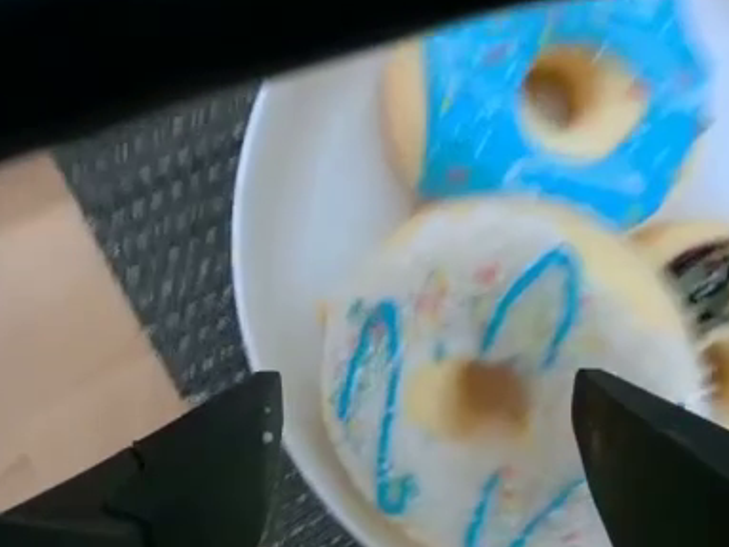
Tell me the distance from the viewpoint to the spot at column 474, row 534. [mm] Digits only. 127
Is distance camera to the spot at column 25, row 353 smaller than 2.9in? no
